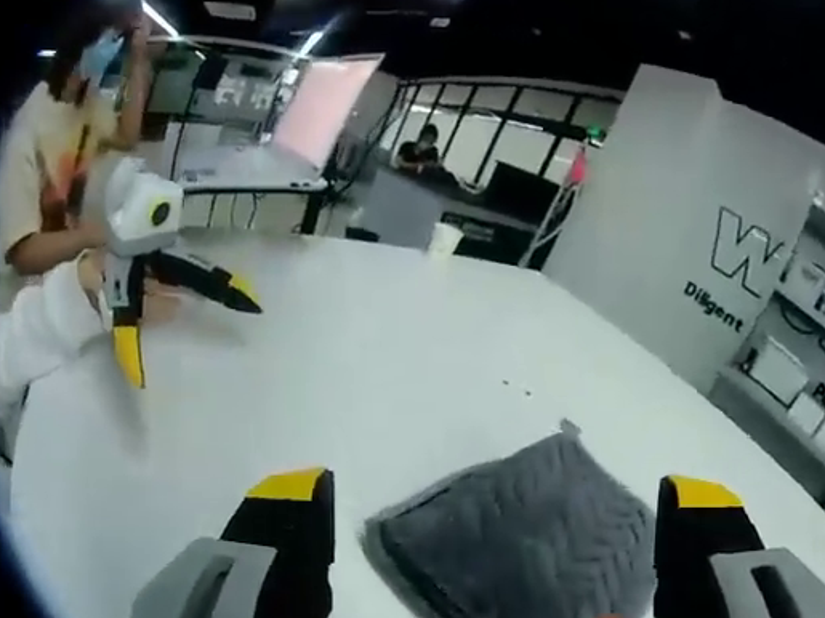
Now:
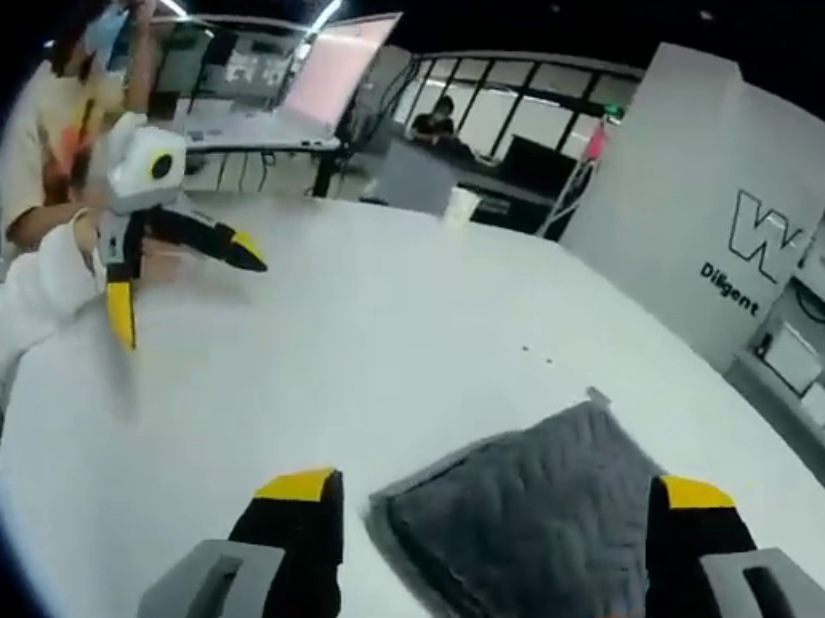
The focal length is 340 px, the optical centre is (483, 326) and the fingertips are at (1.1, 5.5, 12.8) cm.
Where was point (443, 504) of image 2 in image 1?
[429, 527]
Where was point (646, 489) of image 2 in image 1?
[614, 509]
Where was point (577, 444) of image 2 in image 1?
[549, 471]
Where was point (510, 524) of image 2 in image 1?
[488, 543]
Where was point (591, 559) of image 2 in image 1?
[561, 571]
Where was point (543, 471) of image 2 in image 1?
[516, 495]
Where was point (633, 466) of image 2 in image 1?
[602, 489]
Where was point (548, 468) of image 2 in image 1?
[521, 493]
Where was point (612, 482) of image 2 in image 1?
[582, 504]
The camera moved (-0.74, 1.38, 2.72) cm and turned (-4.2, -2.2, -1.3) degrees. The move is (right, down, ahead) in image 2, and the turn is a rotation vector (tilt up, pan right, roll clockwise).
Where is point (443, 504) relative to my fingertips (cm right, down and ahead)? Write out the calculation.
In image 1: (429, 527)
Lens distortion: too large to triangulate
Depth by eye ≈ 16.2 cm
Right of the camera ≈ -2.1 cm
Down from the camera ≈ 9.5 cm
From the fingertips = (right, down, depth) - fingertips = (-2.1, 9.5, 16.2) - (1.1, 5.5, 12.8) = (-3.2, 4.0, 3.4) cm
Would closing now pinch that exact spot? no
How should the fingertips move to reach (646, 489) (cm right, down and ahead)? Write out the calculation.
In image 1: (614, 509)
Lens distortion: too large to triangulate
Depth by eye ≈ 19.8 cm
Right of the camera ≈ 11.4 cm
Down from the camera ≈ 11.4 cm
From the fingertips = (right, down, depth) - fingertips = (11.4, 11.4, 19.8) - (1.1, 5.5, 12.8) = (10.3, 5.9, 7.0) cm
Would closing now pinch that exact spot? no
